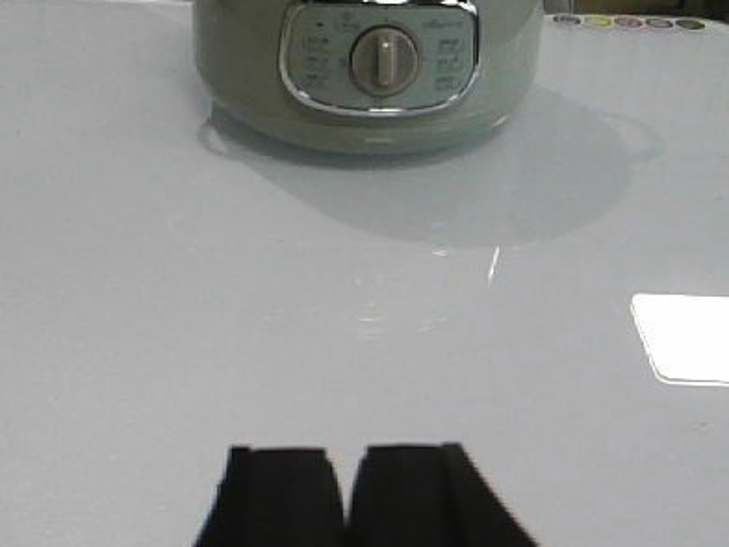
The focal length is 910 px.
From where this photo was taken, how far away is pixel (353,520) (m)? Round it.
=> The distance between the lens and pixel (353,520) is 0.11m.
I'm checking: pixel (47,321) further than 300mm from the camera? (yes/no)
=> yes
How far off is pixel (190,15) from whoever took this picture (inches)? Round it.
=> The distance from the camera to pixel (190,15) is 32in.
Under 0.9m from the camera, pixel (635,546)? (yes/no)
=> yes
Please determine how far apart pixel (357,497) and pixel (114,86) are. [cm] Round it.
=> From pixel (357,497) to pixel (114,86) it is 65cm.
